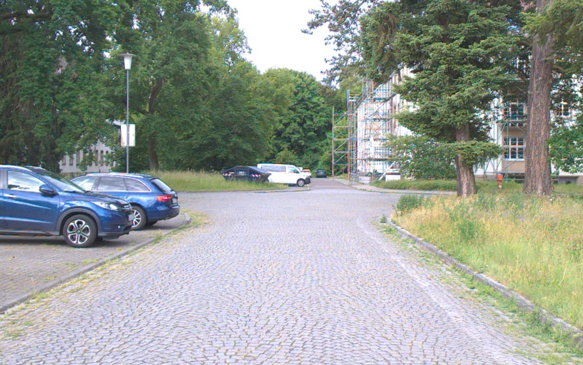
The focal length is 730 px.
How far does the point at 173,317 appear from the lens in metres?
7.59

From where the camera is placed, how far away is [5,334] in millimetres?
7275

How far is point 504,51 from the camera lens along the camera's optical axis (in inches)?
1023

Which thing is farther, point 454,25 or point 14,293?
point 454,25

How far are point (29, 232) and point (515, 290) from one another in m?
10.1

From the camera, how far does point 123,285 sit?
10058mm

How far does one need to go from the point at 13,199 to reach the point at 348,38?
1999 centimetres

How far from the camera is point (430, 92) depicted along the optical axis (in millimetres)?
27082

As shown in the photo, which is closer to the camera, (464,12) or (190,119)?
(464,12)

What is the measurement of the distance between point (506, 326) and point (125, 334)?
404cm

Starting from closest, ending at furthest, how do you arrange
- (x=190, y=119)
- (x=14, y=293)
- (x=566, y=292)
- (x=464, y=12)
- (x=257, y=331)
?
(x=257, y=331) → (x=566, y=292) → (x=14, y=293) → (x=464, y=12) → (x=190, y=119)

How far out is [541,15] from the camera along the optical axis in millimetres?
23453

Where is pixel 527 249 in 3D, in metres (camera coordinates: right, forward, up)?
(3.62, 11.13, -0.98)

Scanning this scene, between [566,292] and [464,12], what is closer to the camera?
[566,292]

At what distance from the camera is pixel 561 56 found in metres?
29.6

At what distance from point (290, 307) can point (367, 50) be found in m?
22.6

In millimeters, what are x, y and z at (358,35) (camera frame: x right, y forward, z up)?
(2809, 30508, 5843)

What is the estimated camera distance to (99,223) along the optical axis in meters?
15.1

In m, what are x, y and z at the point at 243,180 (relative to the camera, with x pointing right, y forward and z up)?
(-3.63, 55.10, 0.13)

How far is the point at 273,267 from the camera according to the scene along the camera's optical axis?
11.9 m

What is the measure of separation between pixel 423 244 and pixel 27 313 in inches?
378

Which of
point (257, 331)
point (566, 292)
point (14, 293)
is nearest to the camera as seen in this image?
point (257, 331)

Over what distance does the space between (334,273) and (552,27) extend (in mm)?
15390
